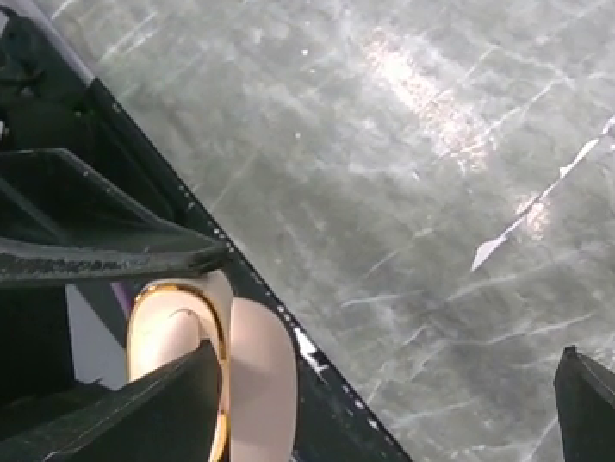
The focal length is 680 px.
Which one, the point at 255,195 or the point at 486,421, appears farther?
the point at 255,195

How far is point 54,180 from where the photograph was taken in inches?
8.30

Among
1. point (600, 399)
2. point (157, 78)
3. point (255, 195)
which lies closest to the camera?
point (600, 399)

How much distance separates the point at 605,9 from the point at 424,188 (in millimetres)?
118

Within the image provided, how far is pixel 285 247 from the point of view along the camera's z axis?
402mm

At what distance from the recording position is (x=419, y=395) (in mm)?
358

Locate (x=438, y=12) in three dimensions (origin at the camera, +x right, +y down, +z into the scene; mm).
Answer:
(64, -106, 332)

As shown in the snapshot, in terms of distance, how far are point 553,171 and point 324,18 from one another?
150 millimetres

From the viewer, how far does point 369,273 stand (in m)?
0.370

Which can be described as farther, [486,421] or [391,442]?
[391,442]

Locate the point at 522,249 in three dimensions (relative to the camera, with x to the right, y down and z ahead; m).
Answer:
(0.104, 0.008, 0.317)

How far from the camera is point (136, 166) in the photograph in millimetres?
463

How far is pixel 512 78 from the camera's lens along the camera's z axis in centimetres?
31.3

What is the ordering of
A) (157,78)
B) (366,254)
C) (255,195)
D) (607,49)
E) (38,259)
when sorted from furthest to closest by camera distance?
(157,78) → (255,195) → (366,254) → (607,49) → (38,259)

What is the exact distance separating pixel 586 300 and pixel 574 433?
0.633ft

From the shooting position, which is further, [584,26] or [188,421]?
[584,26]

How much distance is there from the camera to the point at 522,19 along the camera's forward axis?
0.308 meters

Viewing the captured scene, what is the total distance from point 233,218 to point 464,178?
153mm

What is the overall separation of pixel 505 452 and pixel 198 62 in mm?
286

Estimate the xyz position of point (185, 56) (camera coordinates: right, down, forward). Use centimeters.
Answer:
(-7.2, -10.5, 43.3)

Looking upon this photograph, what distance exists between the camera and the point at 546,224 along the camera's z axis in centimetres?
30.9

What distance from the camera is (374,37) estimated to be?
354 mm

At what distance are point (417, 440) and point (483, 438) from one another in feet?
0.129
